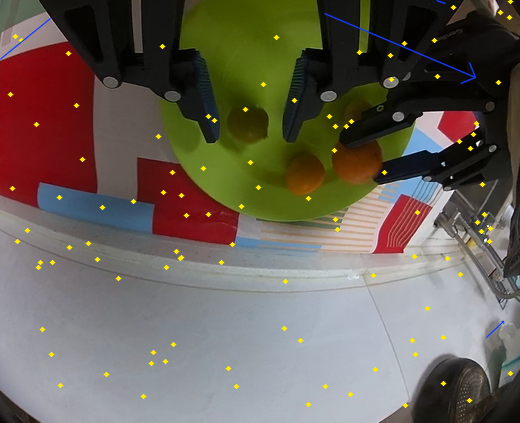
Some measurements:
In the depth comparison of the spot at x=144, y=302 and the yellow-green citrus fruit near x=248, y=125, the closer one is the yellow-green citrus fruit near x=248, y=125.
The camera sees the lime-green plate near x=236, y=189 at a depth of 179 millimeters.
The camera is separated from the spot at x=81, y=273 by 150 millimeters.
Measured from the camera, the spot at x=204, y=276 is 203 millimeters away.
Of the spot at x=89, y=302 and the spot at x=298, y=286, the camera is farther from the spot at x=298, y=286.
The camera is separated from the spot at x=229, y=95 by 137 millimeters.
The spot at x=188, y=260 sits 198 millimeters from the camera.
